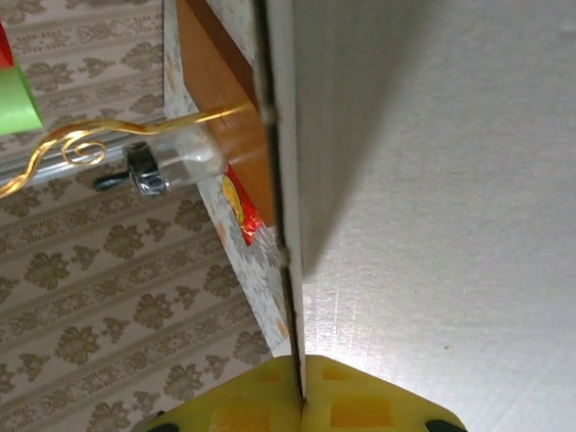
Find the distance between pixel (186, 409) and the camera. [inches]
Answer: 2.7 in
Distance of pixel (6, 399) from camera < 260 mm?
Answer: No
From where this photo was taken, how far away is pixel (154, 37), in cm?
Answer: 56.5 cm
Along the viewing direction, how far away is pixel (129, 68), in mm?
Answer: 608 mm
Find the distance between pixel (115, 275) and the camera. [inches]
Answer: 28.9 in
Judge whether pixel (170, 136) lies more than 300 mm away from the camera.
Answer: Yes
